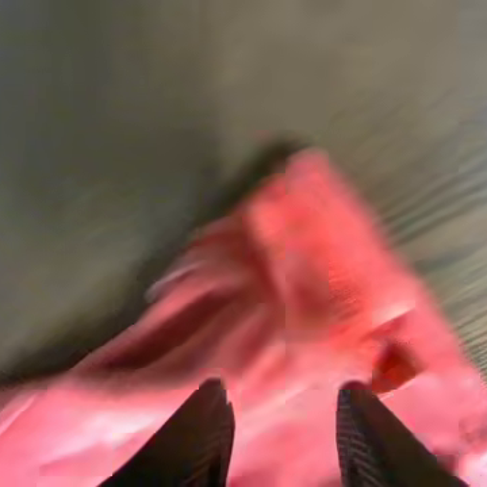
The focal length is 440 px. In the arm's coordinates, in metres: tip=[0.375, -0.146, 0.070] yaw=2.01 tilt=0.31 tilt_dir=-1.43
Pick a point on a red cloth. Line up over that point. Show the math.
Red cloth: pixel (341, 332)
Where the gripper would land: (339, 277)
Error right in the picture: about 0.002 m
Error up in the picture: about -0.021 m
Picture right, in the arm's axes = (cos(yaw), sin(yaw)) = (cos(2.01), sin(2.01)) = (-0.425, 0.905)
Picture up, in the arm's axes = (-sin(yaw), cos(yaw)) = (-0.905, -0.425)
Move = error right * picture right + error up * picture up = 0.002 * (-0.425, 0.905) + (-0.021) * (-0.905, -0.425) = (0.018, 0.011) m
Target = tip + move = (0.375, -0.146) + (0.018, 0.011) = (0.393, -0.135) m
Distance to move = sqrt(0.018^2 + 0.011^2) = 0.021 m
Lined up before moving (within 0.02 m)? 0.021 >= 0.02, so no
